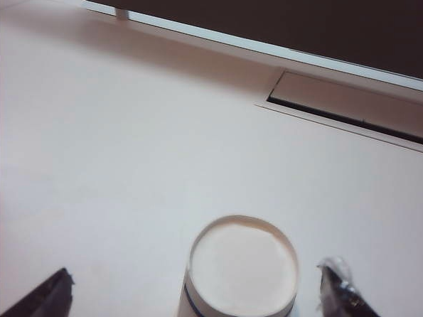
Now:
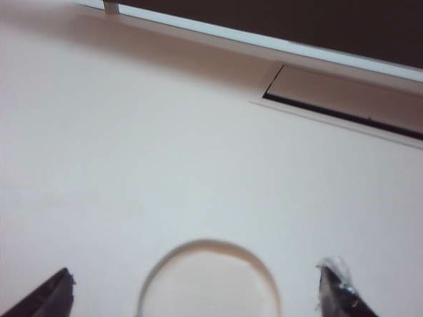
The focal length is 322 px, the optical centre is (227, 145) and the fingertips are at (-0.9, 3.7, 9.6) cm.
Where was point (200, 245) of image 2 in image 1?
[226, 220]
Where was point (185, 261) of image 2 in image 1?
[213, 237]
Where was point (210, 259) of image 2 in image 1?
[237, 232]
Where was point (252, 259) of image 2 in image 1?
[275, 231]
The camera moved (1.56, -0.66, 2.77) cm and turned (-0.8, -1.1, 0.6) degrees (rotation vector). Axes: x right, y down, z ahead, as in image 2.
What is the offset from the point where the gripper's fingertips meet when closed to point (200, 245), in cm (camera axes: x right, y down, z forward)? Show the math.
Same point in image 1: (226, 220)
Lens distortion: small
Without the rotation = (226, 220) rotated by (0.8, 1.1, -0.6) degrees = (233, 215)
Parallax in x = 233 − 200 = 33 px
Pixels from centre = 233 − 227 = 6 px
Depth = (focal length × move right − pixels from centre × move ahead) ÷ parallax = (322 × 1.56 − 6 × 2.77) ÷ 33 = (502.32 − 16.62) ÷ 33 = 485.7 ÷ 33 = 14.7 cm
Right of the camera = (x − centre x) × depth ÷ focal length = (200 − 227) × 14.7 ÷ 322 = -1.2 cm
Down from the camera = (y − centre y) × depth ÷ focal length = (245 − 145) × 14.7 ÷ 322 = 4.6 cm
Offset = (right, down, depth) − fingertips = (-1.2, 4.6, 14.7) − (-0.9, 3.7, 9.6) = (-0.3, 0.9, 5.1) cm
Is that point where the fingertips would close? no
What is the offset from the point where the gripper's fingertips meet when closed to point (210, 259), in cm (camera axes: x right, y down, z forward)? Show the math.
Same point in image 1: (237, 232)
Lens distortion: small
Without the rotation = (237, 232) rotated by (0.8, 1.1, -0.6) degrees = (244, 227)
Parallax in x = 244 − 210 = 34 px
Pixels from centre = 244 − 227 = 17 px
Depth = (focal length × move right − pixels from centre × move ahead) ÷ parallax = (322 × 1.56 − 17 × 2.77) ÷ 34 = (502.32 − 47.09) ÷ 34 = 455.23 ÷ 34 = 13.4 cm
Right of the camera = (x − centre x) × depth ÷ focal length = (210 − 227) × 13.4 ÷ 322 = -0.7 cm
Down from the camera = (y − centre y) × depth ÷ focal length = (259 − 145) × 13.4 ÷ 322 = 4.7 cm
Offset = (right, down, depth) − fingertips = (-0.7, 4.7, 13.4) − (-0.9, 3.7, 9.6) = (0.2, 1.0, 3.8) cm
Is that point where the fingertips would close? no
